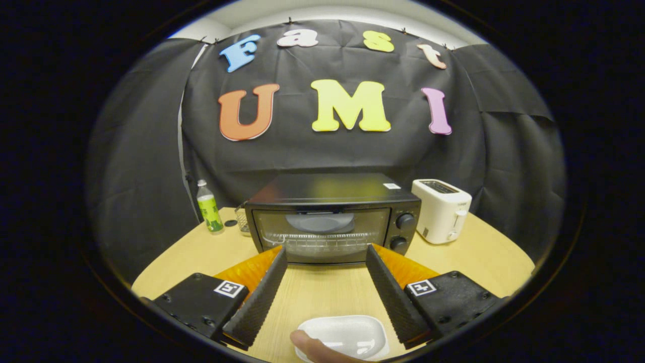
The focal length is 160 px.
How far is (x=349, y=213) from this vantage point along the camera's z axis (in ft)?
0.899

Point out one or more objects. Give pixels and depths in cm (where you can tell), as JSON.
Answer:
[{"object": "green-labelled bottle", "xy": [209, 207], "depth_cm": 41.8}, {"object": "white pop-up toaster", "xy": [442, 209], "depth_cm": 33.7}, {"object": "black toaster oven", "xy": [332, 217], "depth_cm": 26.7}, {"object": "small white tray", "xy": [347, 337]}, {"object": "small glass", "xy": [243, 219]}, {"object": "wooden table", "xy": [478, 257]}]

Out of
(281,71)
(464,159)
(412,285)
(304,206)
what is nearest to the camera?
(412,285)

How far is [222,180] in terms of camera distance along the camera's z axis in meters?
0.661

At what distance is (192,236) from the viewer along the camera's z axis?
42.4 cm

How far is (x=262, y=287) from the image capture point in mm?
80

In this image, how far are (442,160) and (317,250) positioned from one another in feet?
2.546

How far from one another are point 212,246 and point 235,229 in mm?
121

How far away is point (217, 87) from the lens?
0.567m

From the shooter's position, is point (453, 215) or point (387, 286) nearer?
point (387, 286)

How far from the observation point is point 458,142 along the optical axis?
0.656 metres

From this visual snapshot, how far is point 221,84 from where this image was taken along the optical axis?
0.567 m

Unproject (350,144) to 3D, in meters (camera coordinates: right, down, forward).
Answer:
(0.101, -0.208, 0.657)

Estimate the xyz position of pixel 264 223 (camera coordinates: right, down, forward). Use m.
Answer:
(-0.116, 0.076, 0.290)

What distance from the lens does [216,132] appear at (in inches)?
24.16

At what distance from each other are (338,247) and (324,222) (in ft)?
0.307

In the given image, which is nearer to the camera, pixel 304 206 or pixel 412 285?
pixel 412 285

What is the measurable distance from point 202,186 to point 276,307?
0.429 meters
